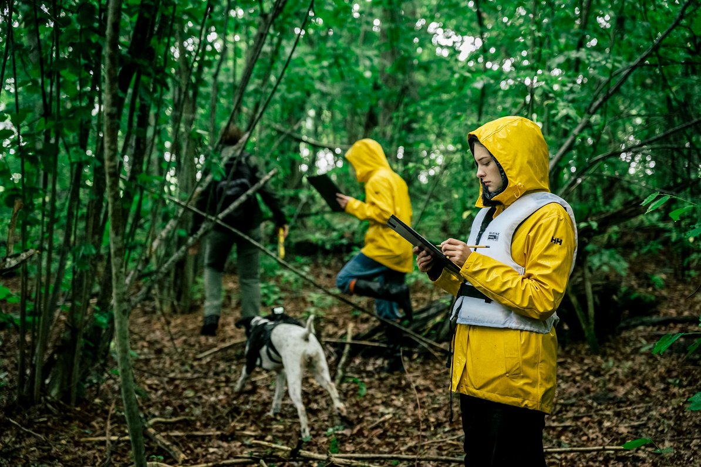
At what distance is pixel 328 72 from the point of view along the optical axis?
24.2 ft

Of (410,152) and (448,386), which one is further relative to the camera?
(410,152)

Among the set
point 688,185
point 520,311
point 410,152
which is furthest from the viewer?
point 410,152

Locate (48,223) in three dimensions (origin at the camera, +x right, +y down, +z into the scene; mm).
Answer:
(-2146, -73, 3391)

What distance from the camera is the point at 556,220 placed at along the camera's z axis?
205 cm

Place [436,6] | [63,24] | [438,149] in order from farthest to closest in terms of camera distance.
[436,6] > [438,149] > [63,24]

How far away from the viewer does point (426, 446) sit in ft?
11.9

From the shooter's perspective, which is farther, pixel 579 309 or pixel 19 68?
pixel 579 309

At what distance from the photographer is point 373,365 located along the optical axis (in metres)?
5.54

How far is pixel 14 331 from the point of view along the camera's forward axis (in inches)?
227

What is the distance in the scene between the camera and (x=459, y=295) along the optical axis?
232 centimetres

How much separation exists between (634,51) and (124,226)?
19.4 feet

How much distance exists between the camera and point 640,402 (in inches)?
159

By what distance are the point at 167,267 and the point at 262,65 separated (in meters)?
3.90

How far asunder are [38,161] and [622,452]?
433 centimetres

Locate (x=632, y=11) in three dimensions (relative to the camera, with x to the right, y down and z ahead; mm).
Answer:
(2972, -2346, 5039)

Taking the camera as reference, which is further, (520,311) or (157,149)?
(157,149)

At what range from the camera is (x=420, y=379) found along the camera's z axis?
16.5 feet

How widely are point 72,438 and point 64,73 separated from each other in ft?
8.35

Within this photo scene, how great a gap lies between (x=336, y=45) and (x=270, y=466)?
5.61m

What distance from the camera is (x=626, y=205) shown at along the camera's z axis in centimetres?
519

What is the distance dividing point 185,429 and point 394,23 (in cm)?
699

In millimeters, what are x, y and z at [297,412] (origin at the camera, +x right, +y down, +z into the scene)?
(-461, 1570, 4191)
